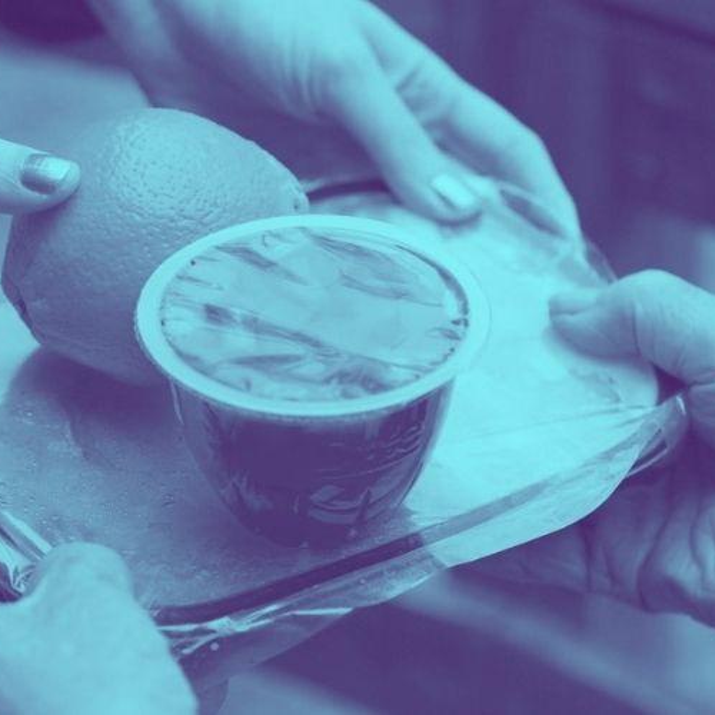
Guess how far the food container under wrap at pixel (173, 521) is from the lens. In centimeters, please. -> 64.3 cm.
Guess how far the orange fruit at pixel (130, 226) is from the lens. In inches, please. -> 24.9 in.
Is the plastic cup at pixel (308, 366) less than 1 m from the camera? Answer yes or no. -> Yes.
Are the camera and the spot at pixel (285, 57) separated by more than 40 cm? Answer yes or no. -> Yes.
